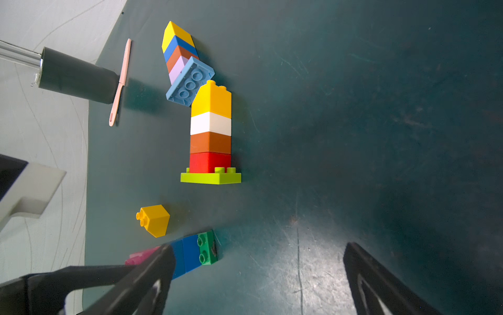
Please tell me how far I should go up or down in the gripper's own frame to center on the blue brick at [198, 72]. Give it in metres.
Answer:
0.075 metres up
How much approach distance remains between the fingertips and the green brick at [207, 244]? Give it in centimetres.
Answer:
7.2 centimetres
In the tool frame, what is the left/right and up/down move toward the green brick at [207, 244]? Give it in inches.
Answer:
2.1 inches to the left; 3.3 inches down
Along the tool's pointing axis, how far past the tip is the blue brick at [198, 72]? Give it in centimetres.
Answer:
18.3 centimetres
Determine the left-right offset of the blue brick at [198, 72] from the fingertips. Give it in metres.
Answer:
0.074 metres to the left
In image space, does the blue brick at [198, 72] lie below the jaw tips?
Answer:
no
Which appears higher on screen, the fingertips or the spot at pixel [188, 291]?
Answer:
the fingertips
